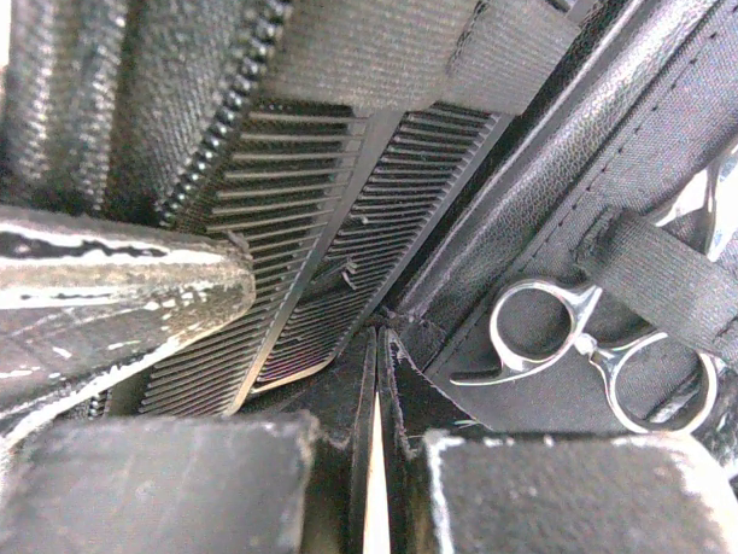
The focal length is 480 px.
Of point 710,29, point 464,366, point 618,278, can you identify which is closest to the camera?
point 710,29

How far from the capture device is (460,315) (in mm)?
142

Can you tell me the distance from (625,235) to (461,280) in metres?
0.045

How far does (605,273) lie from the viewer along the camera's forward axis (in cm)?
11.9

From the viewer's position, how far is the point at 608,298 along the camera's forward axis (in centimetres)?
12.2

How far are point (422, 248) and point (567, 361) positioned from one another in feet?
0.171

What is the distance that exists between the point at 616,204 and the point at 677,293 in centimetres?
2.7

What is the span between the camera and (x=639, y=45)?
0.330 ft

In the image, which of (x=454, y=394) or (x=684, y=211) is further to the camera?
(x=454, y=394)

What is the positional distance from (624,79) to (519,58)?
3.7cm

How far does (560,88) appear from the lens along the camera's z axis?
11.0 cm

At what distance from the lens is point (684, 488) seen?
0.098ft

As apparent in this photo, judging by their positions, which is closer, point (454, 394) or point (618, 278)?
point (618, 278)

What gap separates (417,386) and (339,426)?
2.5cm

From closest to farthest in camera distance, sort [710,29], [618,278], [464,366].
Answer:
[710,29], [618,278], [464,366]

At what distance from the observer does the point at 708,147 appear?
0.333 feet

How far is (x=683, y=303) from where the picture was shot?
11.4 cm

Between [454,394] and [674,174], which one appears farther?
[454,394]

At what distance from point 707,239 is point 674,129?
1.05 inches

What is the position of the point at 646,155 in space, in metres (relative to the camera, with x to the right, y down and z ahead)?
(0.064, -0.028, 0.107)

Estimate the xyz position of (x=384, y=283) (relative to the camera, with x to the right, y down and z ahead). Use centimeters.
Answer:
(0.4, 0.2, 13.6)

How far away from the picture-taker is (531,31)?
0.081 meters

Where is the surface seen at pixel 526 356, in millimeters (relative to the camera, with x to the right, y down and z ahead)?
(44, 22, 132)
